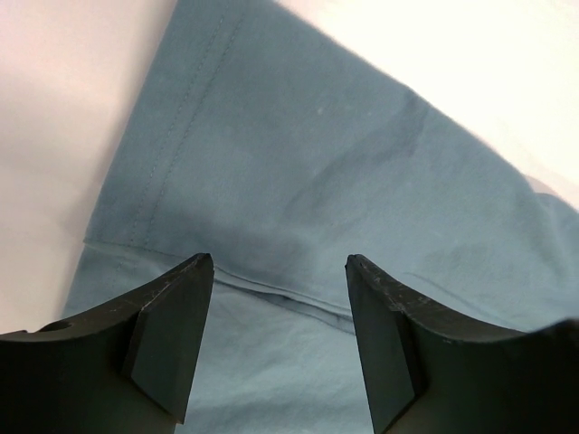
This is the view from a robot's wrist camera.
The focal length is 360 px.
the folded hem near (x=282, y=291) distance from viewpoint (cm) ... 17.9
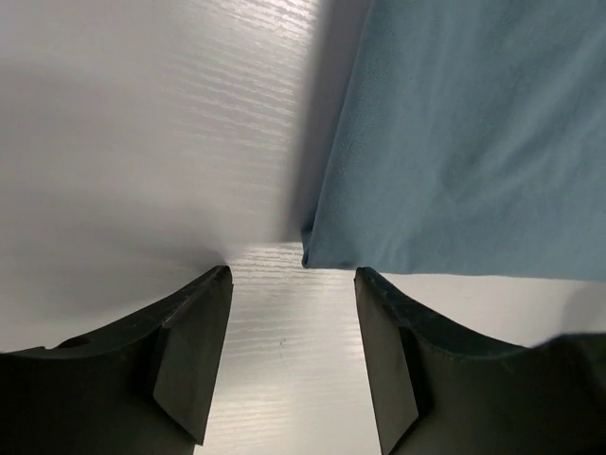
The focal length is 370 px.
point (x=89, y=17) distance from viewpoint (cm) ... 10.3
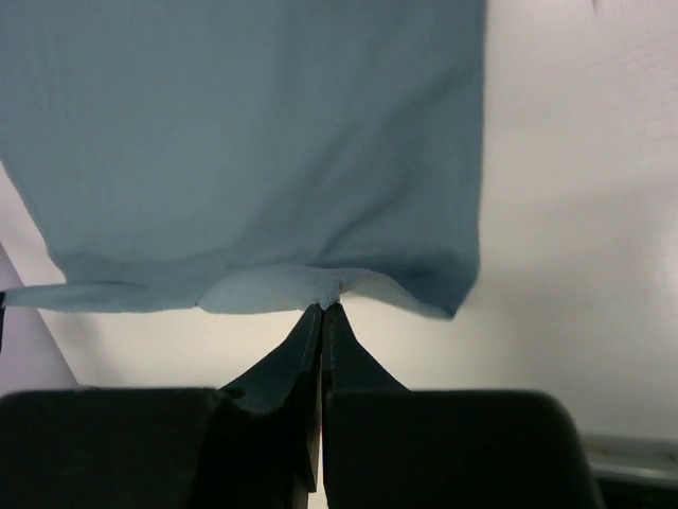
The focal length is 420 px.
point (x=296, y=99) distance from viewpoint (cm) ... 28.8
